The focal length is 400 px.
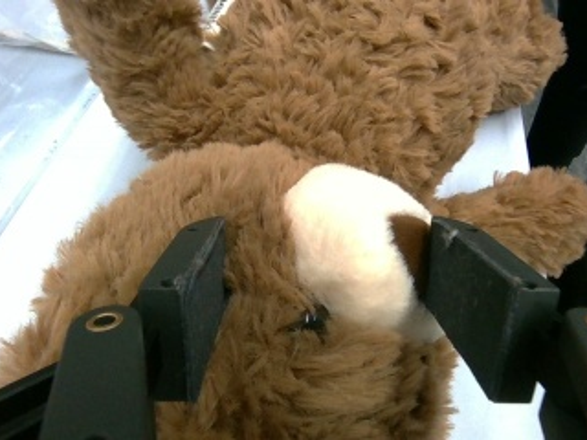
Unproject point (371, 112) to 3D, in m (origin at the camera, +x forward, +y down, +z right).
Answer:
(0.169, -0.046, 0.033)

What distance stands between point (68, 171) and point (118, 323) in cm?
21.4

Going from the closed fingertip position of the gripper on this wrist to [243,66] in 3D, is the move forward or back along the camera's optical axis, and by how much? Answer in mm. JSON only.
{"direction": "forward", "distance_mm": 62}

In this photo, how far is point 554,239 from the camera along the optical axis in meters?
0.155

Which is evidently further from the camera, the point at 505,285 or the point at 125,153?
the point at 125,153

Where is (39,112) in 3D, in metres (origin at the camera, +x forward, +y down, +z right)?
(0.265, -0.072, -0.171)

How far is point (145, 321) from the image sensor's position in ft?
0.224

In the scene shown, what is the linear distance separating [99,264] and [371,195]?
74 mm

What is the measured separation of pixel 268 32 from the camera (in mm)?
177

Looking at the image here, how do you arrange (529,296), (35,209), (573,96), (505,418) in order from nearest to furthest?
(529,296) → (505,418) → (35,209) → (573,96)

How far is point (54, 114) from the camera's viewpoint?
264mm

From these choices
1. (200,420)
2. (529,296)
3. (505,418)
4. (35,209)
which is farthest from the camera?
(35,209)

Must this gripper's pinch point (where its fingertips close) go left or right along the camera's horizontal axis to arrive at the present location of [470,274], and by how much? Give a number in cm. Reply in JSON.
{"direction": "right", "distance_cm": 2.7}

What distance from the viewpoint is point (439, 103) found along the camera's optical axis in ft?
0.576

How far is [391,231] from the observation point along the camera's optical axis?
99mm

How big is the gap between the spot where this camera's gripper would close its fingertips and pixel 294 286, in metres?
0.017

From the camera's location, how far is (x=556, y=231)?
155 millimetres

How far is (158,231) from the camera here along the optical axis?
0.359 ft

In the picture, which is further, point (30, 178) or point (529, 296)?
point (30, 178)

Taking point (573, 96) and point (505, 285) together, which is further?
point (573, 96)

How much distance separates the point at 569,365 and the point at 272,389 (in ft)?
0.197

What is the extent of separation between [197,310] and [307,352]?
0.106 ft

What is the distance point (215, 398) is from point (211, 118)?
4.72 inches

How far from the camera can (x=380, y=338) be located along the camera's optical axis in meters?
0.098

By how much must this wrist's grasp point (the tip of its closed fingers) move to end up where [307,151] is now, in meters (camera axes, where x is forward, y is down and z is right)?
(0.057, -0.037, -0.003)

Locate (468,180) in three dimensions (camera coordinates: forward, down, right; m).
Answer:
(0.234, -0.023, 0.103)

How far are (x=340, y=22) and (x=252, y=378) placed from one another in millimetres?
153
